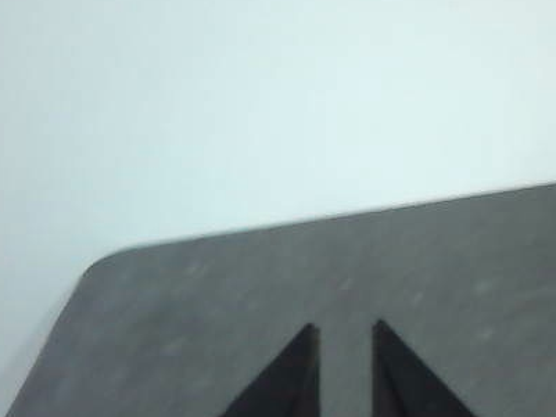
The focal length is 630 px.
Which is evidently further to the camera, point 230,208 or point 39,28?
point 230,208

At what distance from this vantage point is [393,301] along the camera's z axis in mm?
608

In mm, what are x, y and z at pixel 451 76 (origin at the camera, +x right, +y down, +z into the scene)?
(196, -150, 695)

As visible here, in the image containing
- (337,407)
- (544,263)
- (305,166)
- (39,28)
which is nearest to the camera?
(337,407)

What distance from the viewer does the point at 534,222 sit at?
690mm

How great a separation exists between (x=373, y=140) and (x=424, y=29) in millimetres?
138

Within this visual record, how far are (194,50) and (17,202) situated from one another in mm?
271

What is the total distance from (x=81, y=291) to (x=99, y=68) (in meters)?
0.249

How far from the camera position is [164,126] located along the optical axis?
72.0 centimetres

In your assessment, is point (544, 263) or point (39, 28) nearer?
point (544, 263)

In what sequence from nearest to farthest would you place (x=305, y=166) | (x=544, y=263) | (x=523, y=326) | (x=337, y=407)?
(x=337, y=407)
(x=523, y=326)
(x=544, y=263)
(x=305, y=166)

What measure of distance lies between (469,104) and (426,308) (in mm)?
261

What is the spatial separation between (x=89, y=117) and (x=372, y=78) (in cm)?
31.4

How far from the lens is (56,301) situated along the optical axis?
2.657 feet

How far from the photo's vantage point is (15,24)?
67.5cm

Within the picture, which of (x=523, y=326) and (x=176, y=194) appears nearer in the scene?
(x=523, y=326)

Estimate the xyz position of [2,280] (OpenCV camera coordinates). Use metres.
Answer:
(-0.325, 0.085, 0.795)

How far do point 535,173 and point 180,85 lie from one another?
1.427 feet

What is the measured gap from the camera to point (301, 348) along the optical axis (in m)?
0.111

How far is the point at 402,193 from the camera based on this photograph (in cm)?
75.7

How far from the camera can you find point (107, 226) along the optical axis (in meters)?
0.771

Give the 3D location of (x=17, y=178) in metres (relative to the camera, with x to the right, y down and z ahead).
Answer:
(-0.289, -0.035, 0.744)

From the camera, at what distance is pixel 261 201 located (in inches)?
29.94
